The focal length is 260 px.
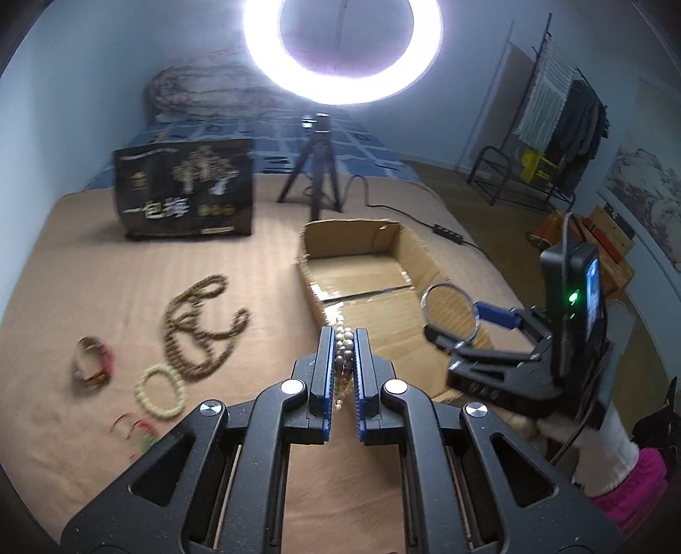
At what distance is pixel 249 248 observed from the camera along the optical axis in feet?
1.243

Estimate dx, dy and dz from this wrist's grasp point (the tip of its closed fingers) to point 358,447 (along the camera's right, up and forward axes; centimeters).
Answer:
(1.7, -14.1, 8.6)

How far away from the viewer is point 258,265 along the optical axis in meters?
0.359

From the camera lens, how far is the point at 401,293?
1.214ft

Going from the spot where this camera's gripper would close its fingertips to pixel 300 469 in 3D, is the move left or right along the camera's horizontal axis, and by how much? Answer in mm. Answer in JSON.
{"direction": "left", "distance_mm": 37}

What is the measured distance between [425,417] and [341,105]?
379 millimetres

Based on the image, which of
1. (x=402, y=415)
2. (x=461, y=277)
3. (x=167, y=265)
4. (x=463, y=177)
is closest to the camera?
(x=402, y=415)

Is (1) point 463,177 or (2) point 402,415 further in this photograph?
(1) point 463,177

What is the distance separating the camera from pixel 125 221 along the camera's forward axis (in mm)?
307

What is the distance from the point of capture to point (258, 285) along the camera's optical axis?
333mm

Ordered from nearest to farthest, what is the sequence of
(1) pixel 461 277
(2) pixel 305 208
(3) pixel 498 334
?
(3) pixel 498 334 → (1) pixel 461 277 → (2) pixel 305 208

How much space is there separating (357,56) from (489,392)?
396 mm

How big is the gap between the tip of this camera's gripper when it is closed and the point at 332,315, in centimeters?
19.0

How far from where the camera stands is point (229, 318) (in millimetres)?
289

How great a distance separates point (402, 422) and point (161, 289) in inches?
13.31

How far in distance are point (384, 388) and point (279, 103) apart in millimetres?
1159

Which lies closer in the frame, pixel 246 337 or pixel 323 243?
pixel 246 337

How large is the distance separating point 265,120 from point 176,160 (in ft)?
2.518

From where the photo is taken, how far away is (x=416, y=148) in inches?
71.89

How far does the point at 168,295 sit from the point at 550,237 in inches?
73.14

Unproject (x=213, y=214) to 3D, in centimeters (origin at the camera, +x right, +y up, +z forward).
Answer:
(-19.0, 8.2, 35.1)

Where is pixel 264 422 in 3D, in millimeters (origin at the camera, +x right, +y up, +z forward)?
(-21, -41, 60)

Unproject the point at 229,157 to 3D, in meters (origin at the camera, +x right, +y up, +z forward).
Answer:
(-0.157, 0.157, 0.323)

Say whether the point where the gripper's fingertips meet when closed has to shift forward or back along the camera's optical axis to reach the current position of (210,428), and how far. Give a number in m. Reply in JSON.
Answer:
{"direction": "back", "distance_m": 0.076}

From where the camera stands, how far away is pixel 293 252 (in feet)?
1.293

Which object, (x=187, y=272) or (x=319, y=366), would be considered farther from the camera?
(x=187, y=272)

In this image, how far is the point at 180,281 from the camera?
1.003 ft
